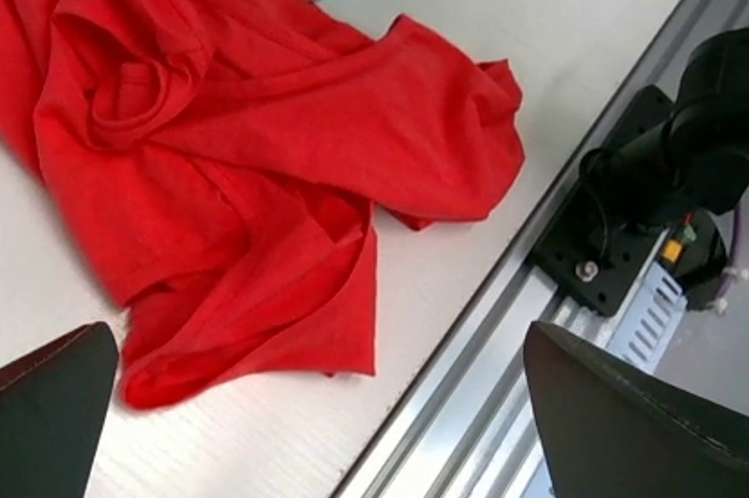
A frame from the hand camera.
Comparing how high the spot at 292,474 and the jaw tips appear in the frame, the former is lower.
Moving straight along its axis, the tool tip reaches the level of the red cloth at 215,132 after 20.0 centimetres.
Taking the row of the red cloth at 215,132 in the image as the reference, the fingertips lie below it.
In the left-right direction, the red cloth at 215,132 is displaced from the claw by 5.5 centimetres left.
